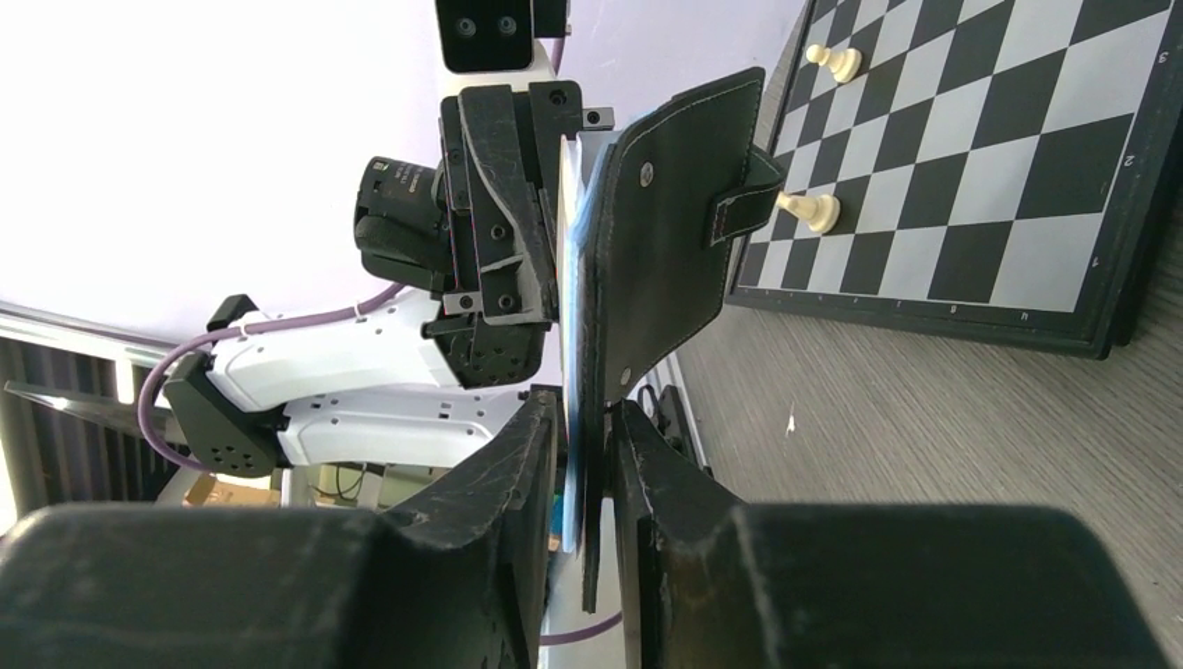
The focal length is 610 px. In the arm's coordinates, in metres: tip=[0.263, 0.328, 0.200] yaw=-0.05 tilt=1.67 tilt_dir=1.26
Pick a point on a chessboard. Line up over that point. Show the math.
Chessboard: pixel (988, 149)
Spot straight below the gripper: (1143, 568)
Gap right in the picture ≈ 0.080 m (measured in the arm's xy plane; from this camera angle, the point appears left of the landing spot)
Gap up in the picture ≈ 0.151 m
Picture right, in the arm's axes = (cos(yaw), sin(yaw)) = (cos(-0.05), sin(-0.05)) = (0.999, -0.050)
Picture up, in the arm's axes = (-sin(yaw), cos(yaw)) = (0.050, 0.999)
Move = gap right × picture right + gap up × picture up = 0.080 × (0.999, -0.050) + 0.151 × (0.050, 0.999) = (0.087, 0.147) m
Goal = tip + move = (0.263, 0.328) + (0.087, 0.147) = (0.350, 0.475) m
Length of the move = √(0.087² + 0.147²) = 0.171 m
Lined up already (within 0.02 m)? 0.171 ≥ 0.02, so no
